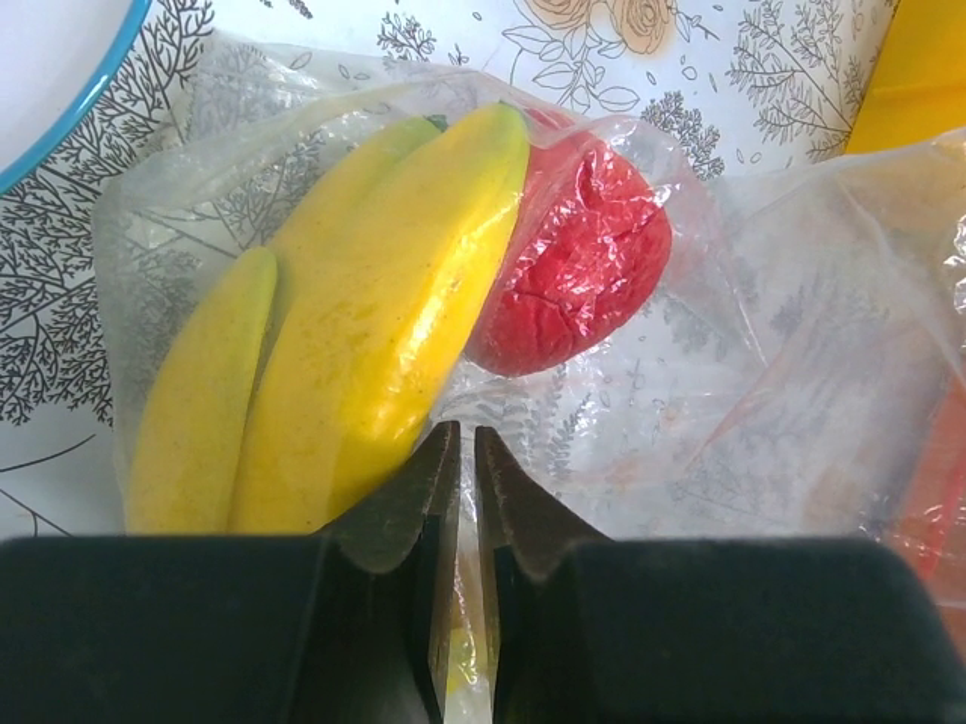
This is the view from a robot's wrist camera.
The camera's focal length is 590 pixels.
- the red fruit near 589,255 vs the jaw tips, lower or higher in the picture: higher
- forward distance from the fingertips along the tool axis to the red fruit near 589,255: 34 mm
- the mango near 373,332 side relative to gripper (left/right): left
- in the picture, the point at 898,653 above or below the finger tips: below
